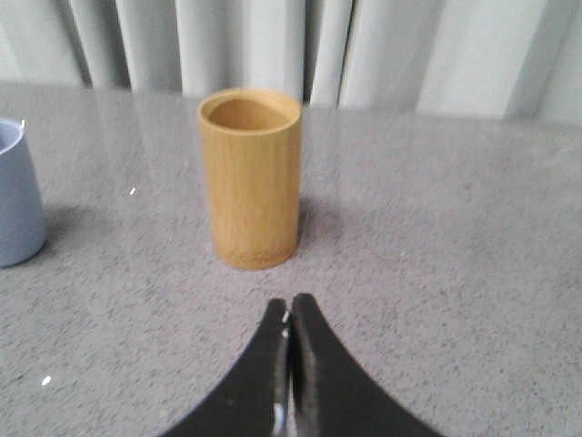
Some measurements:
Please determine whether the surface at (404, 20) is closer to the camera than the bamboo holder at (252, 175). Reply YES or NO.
NO.
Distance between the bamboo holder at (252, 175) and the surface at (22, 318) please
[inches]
Roughly 8.0 in.
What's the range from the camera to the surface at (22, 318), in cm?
Around 33.6 cm.
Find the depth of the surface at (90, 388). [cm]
29.1 cm.
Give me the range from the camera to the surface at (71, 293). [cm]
Roughly 35.8 cm from the viewpoint.
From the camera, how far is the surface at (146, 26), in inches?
It's roughly 26.1 in from the lens.
